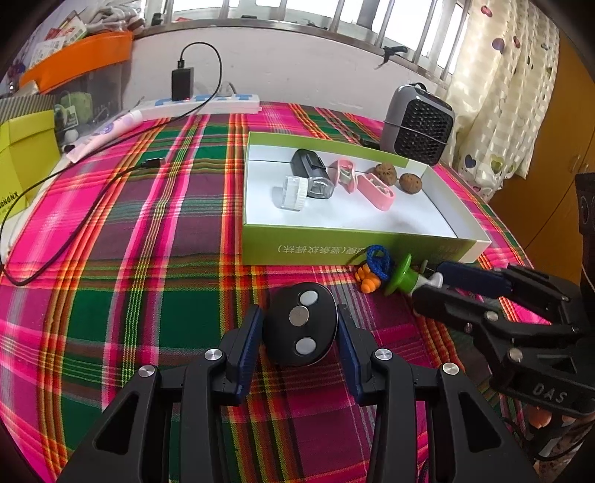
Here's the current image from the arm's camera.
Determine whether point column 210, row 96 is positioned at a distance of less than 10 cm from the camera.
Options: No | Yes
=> No
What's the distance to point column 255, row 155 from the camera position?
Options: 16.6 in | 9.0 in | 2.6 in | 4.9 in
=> 9.0 in
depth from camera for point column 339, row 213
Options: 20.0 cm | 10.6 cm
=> 20.0 cm
